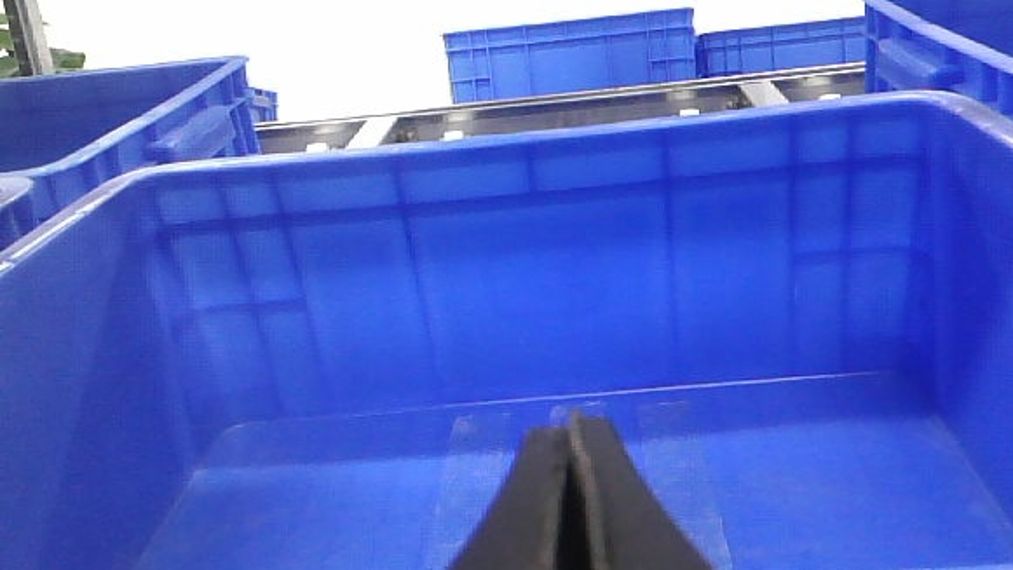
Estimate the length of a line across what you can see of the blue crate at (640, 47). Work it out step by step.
True span ≈ 42.6 cm
Edges: (451, 68), (694, 43)
Span in the image = √((694 - 451)² + (68 - 43)²) = 244 px
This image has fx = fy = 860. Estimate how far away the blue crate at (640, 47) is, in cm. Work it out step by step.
Depth = focal length × true span / span in the image = 860 × 42.6 / 244 = 150.1 cm
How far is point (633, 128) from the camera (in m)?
0.44
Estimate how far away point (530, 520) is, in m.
0.09
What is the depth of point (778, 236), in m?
0.46
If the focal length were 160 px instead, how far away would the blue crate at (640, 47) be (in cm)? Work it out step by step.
Depth = focal length × true span / span in the image = 160 × 42.6 / 244 = 27.9 cm
